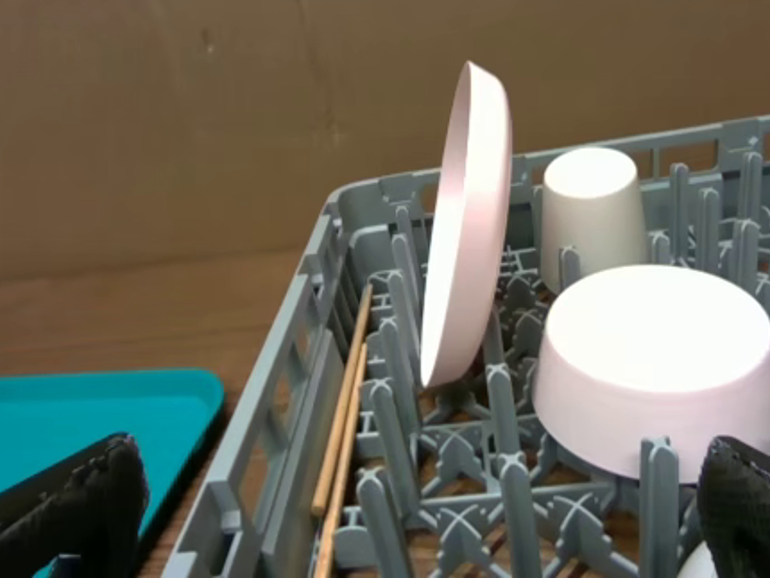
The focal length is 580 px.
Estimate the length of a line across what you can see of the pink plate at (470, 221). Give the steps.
True size ≈ 15.1 cm
Edges: (448, 379), (490, 74)
Size in the image = sqrt((490 - 448)^2 + (379 - 74)^2) = 308 px
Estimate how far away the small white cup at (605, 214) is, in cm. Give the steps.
True size ≈ 6.1 cm
Edges: (541, 224), (641, 210)
Size in the image = sqrt((641 - 541)^2 + (224 - 210)^2) = 101 px
Distance = focal length * true size / size in the image = 580 * 6.1 / 101 = 35.0 cm
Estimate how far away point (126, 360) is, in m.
0.50
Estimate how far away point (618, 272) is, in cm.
30.6
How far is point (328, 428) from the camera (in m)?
0.33
